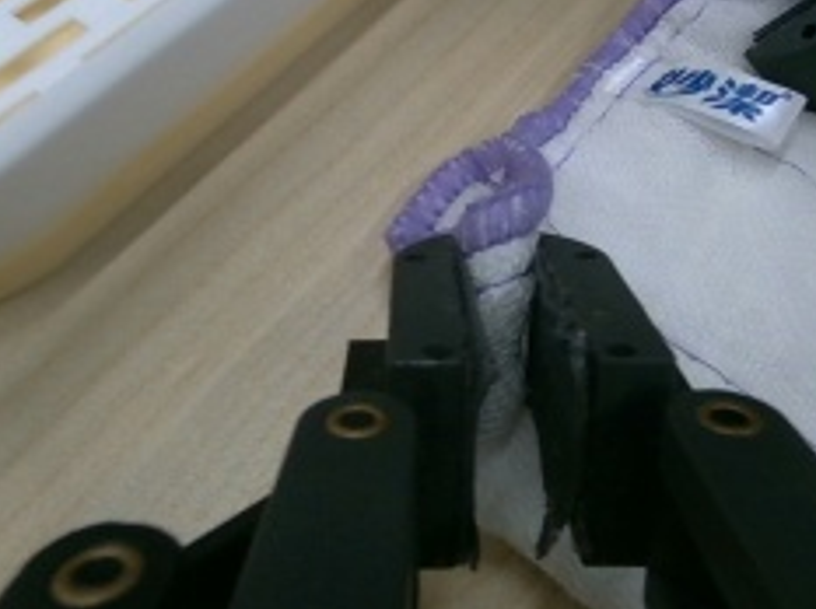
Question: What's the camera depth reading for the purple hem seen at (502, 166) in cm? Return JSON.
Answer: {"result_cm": 12.4}

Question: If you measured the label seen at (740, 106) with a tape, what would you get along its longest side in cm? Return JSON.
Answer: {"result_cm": 2.7}

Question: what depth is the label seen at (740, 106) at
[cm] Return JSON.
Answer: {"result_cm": 12.3}

